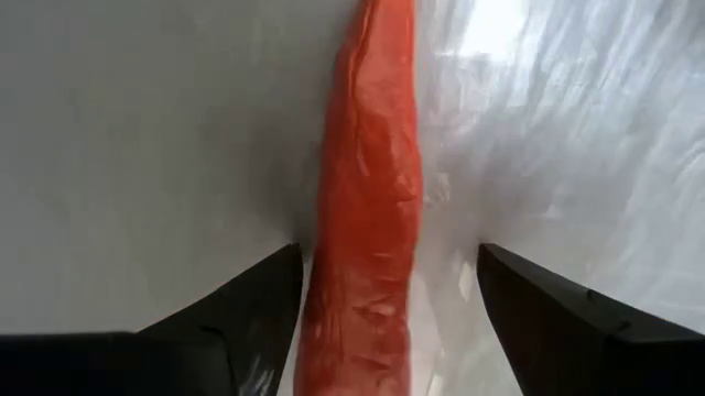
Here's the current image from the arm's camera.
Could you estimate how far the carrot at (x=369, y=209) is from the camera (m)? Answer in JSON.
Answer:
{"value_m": 0.09}
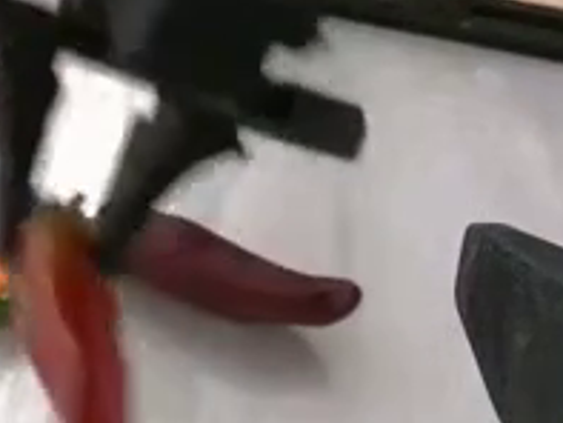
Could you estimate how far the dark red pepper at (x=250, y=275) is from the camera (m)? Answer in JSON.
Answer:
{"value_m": 0.44}
